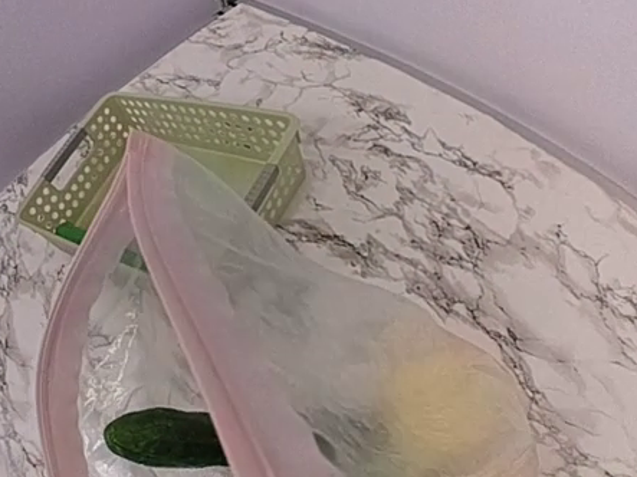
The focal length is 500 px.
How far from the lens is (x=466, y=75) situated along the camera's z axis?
0.559 m

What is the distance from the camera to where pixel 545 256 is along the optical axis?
1.420ft

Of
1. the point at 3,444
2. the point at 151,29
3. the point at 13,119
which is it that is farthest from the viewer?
the point at 151,29

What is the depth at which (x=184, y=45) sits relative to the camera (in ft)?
2.501

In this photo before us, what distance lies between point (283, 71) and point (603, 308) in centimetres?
49.4

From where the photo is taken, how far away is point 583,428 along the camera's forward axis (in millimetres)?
345

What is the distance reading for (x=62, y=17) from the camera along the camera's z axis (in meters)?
0.677

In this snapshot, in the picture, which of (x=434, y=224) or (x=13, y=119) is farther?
(x=13, y=119)

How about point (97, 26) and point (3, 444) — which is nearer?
point (3, 444)

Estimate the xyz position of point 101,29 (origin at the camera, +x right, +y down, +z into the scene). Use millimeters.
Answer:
(-361, -361, 736)

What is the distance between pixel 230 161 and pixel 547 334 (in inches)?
15.49

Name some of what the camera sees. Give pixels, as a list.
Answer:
- dark green cucumber [163, 437]
- zipper [216, 388]

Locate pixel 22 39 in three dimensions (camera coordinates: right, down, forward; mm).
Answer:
(-461, -325, 646)

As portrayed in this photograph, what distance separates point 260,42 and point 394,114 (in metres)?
0.273

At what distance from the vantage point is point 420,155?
0.525 m

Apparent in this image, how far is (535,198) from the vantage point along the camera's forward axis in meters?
0.467

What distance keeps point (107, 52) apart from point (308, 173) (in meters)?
0.487

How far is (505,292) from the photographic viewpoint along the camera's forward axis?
0.424 m
